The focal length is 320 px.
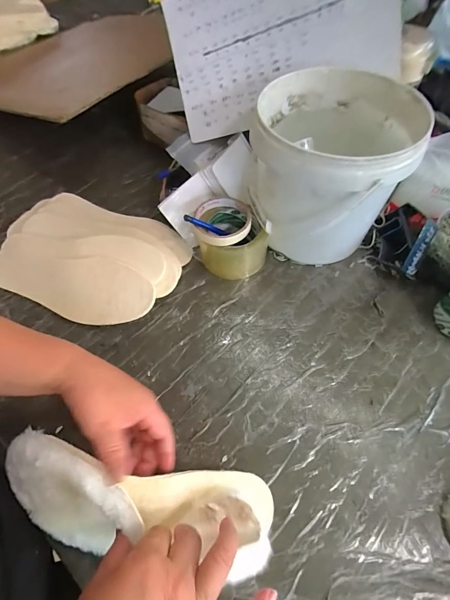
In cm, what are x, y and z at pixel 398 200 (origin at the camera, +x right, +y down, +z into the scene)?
(26.2, -15.0, 48.5)

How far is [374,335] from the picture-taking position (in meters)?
0.443

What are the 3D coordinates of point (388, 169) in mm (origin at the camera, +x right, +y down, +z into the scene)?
(178, -142, 348)

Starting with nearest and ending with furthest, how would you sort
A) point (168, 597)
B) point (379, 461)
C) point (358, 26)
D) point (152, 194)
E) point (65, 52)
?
point (168, 597) < point (379, 461) < point (358, 26) < point (152, 194) < point (65, 52)

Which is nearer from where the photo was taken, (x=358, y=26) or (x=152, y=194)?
(x=358, y=26)

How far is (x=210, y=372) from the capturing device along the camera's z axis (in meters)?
0.421

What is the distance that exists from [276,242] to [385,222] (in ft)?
0.581

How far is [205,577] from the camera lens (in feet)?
0.724

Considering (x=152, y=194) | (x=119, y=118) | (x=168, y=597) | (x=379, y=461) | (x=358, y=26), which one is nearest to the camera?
(x=168, y=597)

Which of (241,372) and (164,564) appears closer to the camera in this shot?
(164,564)

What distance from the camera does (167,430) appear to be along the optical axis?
0.326 metres

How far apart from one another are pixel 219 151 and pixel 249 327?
0.993 ft

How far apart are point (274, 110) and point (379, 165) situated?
0.198 metres

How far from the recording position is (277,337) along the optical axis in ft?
1.462

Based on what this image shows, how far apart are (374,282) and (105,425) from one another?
415 mm

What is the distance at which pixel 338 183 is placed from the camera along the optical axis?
1.193 feet

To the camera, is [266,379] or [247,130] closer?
[266,379]

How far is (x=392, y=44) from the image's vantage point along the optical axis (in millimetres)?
435

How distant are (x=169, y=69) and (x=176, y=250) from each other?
40.7 cm

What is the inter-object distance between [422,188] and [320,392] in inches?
12.80

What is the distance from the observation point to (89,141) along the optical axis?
2.384 ft

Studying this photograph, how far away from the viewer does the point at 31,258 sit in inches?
19.49

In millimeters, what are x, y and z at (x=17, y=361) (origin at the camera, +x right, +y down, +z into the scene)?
(-188, 56, 290)
